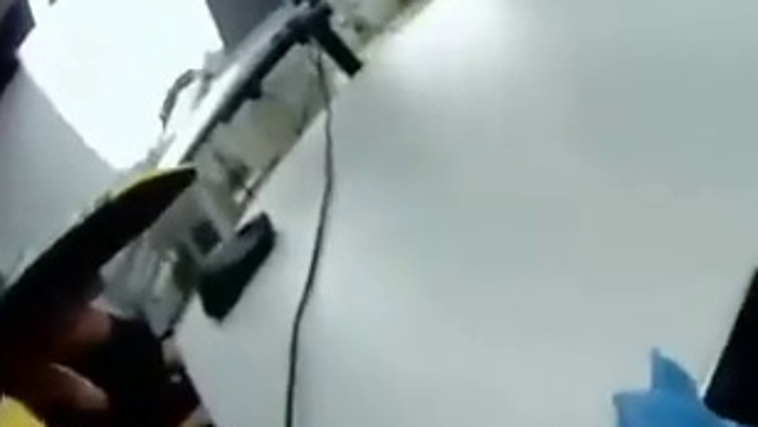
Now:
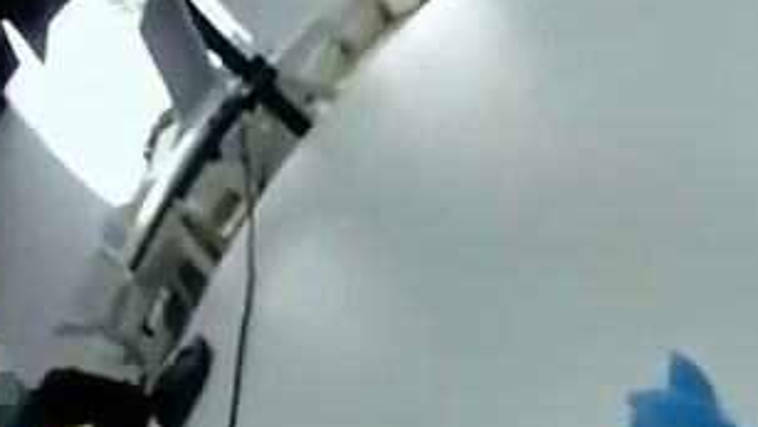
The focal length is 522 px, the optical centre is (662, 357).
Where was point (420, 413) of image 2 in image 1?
[593, 205]
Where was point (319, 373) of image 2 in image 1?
[445, 204]
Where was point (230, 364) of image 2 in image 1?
[306, 233]
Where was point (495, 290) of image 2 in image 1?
[664, 115]
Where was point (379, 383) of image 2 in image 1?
[533, 194]
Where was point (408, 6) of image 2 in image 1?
out of view
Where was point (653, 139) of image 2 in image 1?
out of view
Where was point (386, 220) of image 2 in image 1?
[514, 87]
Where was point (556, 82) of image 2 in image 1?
out of view
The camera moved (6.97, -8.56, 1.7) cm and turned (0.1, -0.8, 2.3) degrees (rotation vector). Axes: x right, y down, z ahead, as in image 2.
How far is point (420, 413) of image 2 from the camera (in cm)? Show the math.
Same point in image 1: (593, 205)
Lens distortion: too large to triangulate
Depth by eye ≈ 19.6 cm
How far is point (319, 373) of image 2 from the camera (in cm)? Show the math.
Same point in image 1: (445, 204)
Lens distortion: too large to triangulate
Depth by eye ≈ 23.7 cm
